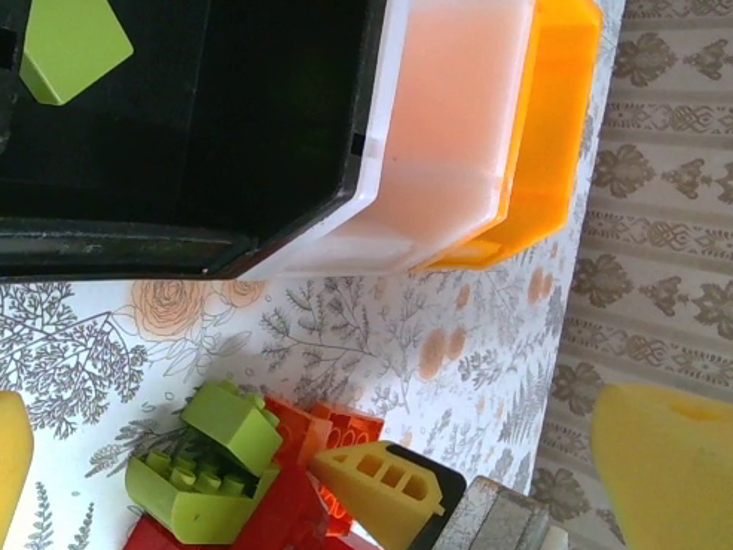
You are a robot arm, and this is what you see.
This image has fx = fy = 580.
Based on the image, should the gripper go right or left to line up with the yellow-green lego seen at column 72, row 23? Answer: left
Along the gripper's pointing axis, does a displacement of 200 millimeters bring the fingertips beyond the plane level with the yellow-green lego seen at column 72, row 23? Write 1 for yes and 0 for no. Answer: 1
